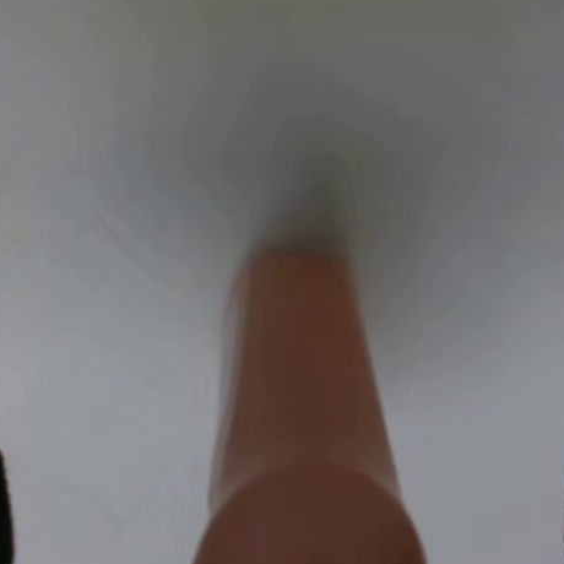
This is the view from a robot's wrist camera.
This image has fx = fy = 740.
### The bottle located at 297,399 — depth? Round it. Tell me briefly.
The camera is separated from the bottle located at 297,399 by 11 cm.

